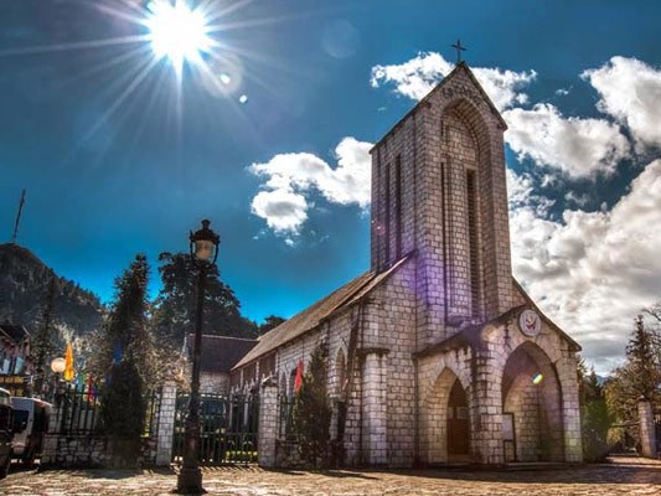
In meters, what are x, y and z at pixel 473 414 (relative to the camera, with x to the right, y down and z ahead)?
(4.43, 5.18, 17.22)

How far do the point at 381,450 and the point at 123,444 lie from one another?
8.36 m

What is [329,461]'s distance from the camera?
746 inches

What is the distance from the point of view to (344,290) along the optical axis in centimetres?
2969

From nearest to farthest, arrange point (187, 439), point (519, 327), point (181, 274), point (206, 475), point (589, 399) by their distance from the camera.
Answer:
point (187, 439) → point (206, 475) → point (519, 327) → point (589, 399) → point (181, 274)

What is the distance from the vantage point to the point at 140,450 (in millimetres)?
17272

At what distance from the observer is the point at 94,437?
1689 centimetres

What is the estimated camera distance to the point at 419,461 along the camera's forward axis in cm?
1960

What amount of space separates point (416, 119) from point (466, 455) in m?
13.8

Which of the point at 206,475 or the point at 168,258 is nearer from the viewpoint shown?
the point at 206,475

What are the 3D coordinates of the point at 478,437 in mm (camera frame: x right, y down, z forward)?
(4496, 5756, 16875)

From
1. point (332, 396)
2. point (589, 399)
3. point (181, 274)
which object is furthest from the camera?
point (181, 274)

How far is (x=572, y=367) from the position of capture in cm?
1908

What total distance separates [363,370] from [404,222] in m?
7.17

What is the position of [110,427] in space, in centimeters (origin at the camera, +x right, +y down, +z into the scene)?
(-677, 553, 1713)

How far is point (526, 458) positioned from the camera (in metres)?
20.7

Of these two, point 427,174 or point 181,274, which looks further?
point 181,274

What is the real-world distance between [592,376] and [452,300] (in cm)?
1573

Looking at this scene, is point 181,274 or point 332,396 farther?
point 181,274

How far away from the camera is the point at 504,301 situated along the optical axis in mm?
22210

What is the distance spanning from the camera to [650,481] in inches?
494

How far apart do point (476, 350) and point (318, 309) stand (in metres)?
14.8

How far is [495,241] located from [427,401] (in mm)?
7418
